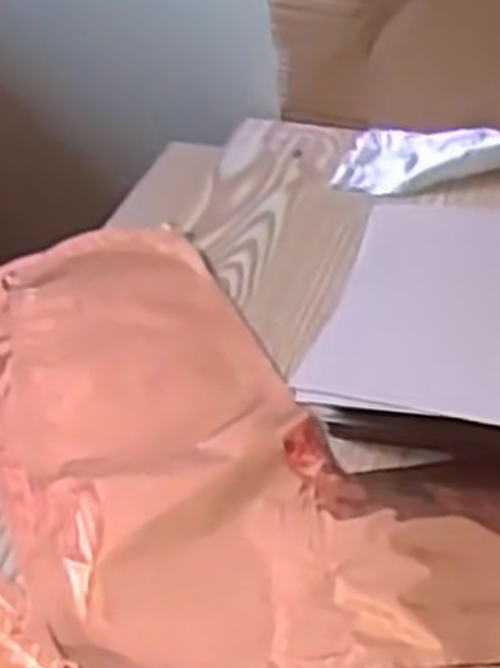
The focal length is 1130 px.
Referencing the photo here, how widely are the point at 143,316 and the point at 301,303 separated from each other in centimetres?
9.7

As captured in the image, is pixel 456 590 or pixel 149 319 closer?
pixel 456 590

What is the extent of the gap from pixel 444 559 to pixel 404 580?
22mm

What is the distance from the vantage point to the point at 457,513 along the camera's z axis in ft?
1.77

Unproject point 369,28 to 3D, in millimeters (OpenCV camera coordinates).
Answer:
(84, -212, 798)

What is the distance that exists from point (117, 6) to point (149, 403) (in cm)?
64.4

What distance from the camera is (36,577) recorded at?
0.55m

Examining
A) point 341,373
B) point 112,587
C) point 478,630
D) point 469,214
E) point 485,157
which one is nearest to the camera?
point 478,630

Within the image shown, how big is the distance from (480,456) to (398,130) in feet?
1.12

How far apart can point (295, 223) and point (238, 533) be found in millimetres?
283

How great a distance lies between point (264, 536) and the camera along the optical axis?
54.5cm

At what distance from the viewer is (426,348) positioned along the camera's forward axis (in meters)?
0.60

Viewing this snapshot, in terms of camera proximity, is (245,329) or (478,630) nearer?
(478,630)

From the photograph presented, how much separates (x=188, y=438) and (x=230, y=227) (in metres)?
0.22

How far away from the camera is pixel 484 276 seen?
0.64m

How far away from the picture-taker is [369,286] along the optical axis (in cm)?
63.4

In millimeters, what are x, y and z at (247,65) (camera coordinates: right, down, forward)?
(-1, -279, 1209)

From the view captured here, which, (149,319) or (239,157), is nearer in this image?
(149,319)

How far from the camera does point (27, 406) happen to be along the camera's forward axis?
65.8 cm

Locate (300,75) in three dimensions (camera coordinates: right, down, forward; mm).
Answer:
(38, -190, 854)

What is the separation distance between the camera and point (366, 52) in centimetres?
81.9

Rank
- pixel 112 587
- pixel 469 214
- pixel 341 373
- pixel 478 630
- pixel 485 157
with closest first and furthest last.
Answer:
pixel 478 630 < pixel 112 587 < pixel 341 373 < pixel 469 214 < pixel 485 157

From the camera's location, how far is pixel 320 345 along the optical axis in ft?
1.97
